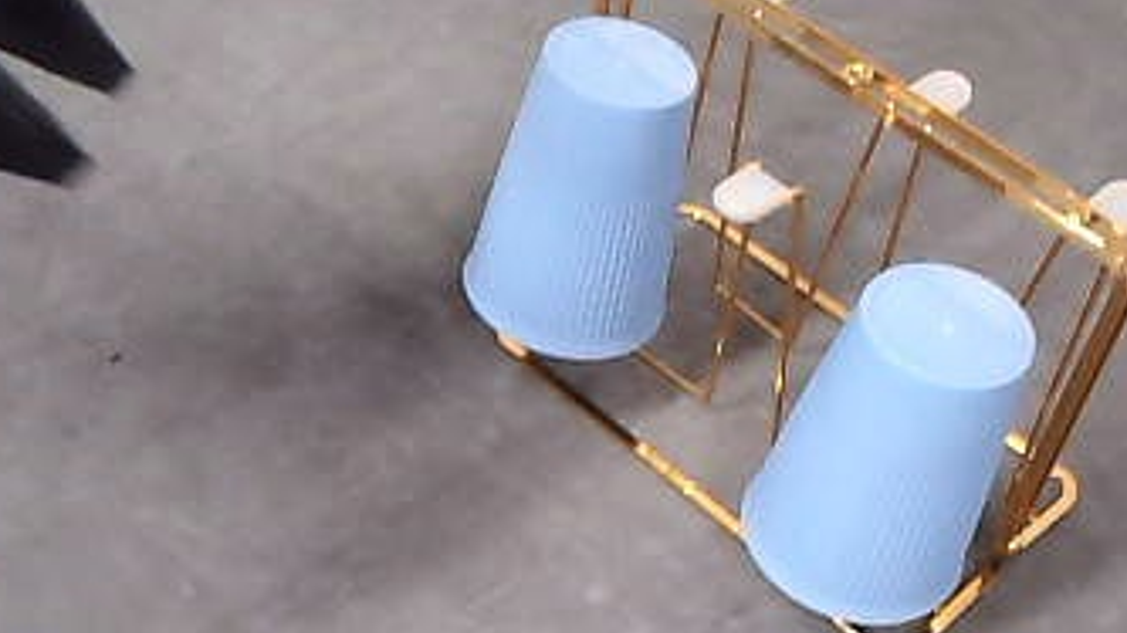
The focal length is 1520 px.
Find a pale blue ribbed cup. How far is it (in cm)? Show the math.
Pixel: (566, 272)
Endpoints: (542, 353), (652, 33)
Size in the image = sqrt((652 - 542)^2 + (353 - 33)^2) = 338 px
Real size ≈ 12.2 cm
Depth = focal length * real size / size in the image = 1520 * 12.2 / 338 = 54.9 cm
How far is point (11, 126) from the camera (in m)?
0.411
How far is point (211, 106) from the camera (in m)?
0.715
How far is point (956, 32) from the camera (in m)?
0.796
